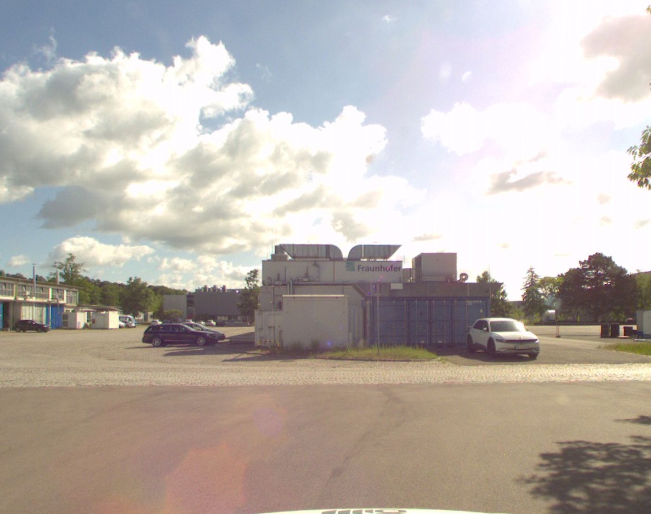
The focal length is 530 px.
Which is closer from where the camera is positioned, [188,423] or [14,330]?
[188,423]

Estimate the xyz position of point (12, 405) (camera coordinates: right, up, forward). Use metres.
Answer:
(-5.67, -2.71, 9.85)

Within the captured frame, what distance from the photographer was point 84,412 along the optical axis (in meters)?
8.91

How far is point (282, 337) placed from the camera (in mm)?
25339

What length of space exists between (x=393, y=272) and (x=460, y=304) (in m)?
7.13

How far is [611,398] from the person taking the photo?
32.1ft

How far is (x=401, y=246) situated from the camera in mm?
32968

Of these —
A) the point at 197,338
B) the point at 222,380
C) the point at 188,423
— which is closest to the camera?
the point at 188,423

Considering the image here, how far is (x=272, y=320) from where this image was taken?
26.0m

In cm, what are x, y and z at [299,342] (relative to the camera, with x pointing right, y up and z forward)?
(-115, -401, 2489)

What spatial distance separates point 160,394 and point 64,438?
4.09 meters

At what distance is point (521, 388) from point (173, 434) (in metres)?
7.91

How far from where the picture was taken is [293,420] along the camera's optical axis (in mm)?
7679

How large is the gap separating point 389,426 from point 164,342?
1136 inches

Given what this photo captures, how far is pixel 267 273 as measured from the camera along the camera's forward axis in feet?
107

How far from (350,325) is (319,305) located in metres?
3.54

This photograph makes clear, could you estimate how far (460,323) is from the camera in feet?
85.2

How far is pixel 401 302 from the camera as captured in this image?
2604 cm

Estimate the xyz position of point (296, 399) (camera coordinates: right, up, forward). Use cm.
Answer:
(-54, -272, 1010)

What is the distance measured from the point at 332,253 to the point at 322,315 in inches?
320

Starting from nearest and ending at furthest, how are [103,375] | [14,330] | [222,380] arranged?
1. [222,380]
2. [103,375]
3. [14,330]

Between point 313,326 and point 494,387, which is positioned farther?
point 313,326

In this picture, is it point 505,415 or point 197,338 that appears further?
point 197,338
